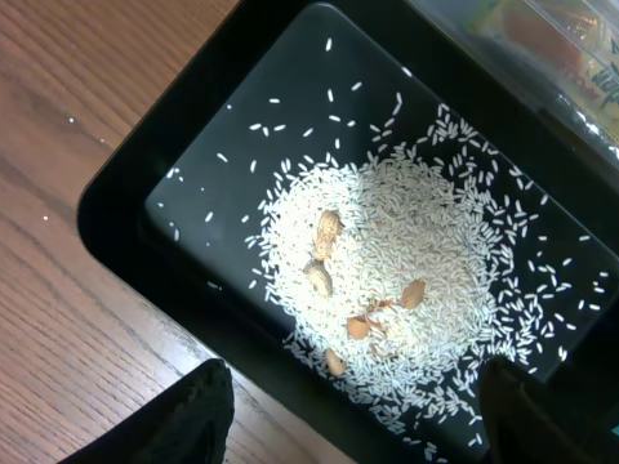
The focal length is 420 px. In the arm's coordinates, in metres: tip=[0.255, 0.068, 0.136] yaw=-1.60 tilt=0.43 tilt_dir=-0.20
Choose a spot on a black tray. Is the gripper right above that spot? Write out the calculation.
Black tray: pixel (262, 62)
Spot straight below the gripper: (331, 284)
Offset right in the picture ≈ -0.040 m
Offset up in the picture ≈ 0.124 m
Picture right, in the arm's axes = (cos(yaw), sin(yaw)) = (cos(-1.60), sin(-1.60)) = (-0.029, -1.000)
Picture up, in the arm's axes = (-sin(yaw), cos(yaw)) = (1.000, -0.029)
Move = offset right × picture right + offset up × picture up = -0.040 × (-0.029, -1.000) + 0.124 × (1.000, -0.029) = (0.125, 0.036) m
New position = tip + move = (0.255, 0.068) + (0.125, 0.036) = (0.380, 0.104) m
Distance to move = √(0.125² + 0.036²) = 0.130 m
Lined up (within 0.02 m)? 0.130 ≥ 0.02, so no
